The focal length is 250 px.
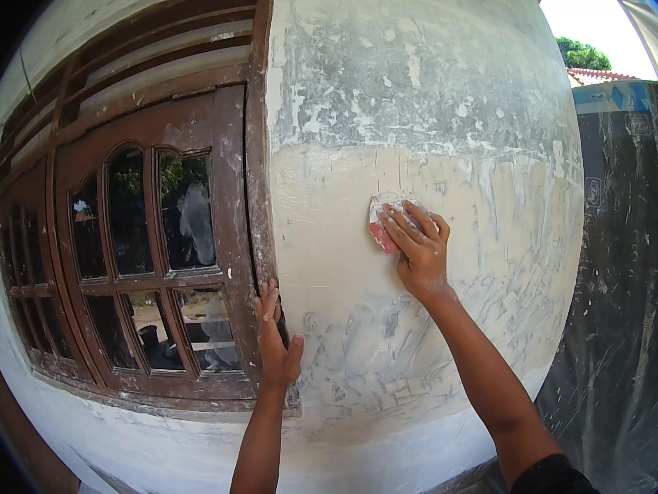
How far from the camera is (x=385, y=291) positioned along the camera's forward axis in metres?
0.418

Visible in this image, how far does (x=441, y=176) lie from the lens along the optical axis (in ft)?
1.301

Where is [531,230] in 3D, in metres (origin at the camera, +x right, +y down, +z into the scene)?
(0.475, -0.043, 0.453)

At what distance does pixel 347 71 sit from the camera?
13.17 inches

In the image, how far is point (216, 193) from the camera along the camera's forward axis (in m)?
0.378

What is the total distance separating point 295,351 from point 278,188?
0.241 metres

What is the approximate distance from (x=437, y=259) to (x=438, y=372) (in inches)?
12.35

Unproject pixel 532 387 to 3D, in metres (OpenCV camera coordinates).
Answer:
(0.748, 0.525, 0.601)

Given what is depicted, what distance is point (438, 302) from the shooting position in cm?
33.3

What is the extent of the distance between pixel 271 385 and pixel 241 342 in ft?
0.354

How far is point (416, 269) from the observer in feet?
1.104

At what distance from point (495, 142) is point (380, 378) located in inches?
21.17

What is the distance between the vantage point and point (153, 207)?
0.363 m

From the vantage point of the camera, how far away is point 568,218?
1.566ft

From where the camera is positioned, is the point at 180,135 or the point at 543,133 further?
the point at 543,133

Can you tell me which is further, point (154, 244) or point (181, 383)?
point (181, 383)

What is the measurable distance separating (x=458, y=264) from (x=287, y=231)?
31.8cm

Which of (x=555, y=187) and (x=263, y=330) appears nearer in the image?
(x=263, y=330)

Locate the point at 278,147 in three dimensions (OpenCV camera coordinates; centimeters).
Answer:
(-7.5, -14.5, 34.6)

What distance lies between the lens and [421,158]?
385 mm

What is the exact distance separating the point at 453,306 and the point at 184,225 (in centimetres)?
45.7
